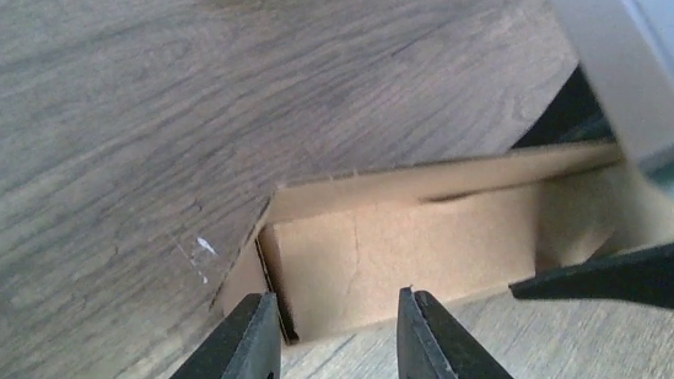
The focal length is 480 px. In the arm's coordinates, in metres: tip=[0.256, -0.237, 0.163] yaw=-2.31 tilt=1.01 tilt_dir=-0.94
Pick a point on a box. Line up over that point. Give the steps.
Box: at (458, 229)
Going straight down, the gripper lands at: (312, 338)
Gap right in the image ≈ 0.041 m
Gap up in the image ≈ 0.029 m
Image right, in the arm's axes = (cos(yaw), sin(yaw)) = (cos(-2.31), sin(-2.31)) = (-0.674, -0.739)
Image up, in the arm's axes = (-sin(yaw), cos(yaw)) = (0.739, -0.674)
Move = gap right * image right + gap up * image up = 0.041 * (-0.674, -0.739) + 0.029 * (0.739, -0.674) = (-0.006, -0.050) m
Target = tip + move = (0.256, -0.237) + (-0.006, -0.050) = (0.250, -0.287) m
Distance to move = sqrt((-0.006)^2 + (-0.050)^2) = 0.050 m
Already lined up (within 0.02 m)? 0.050 >= 0.02, so no
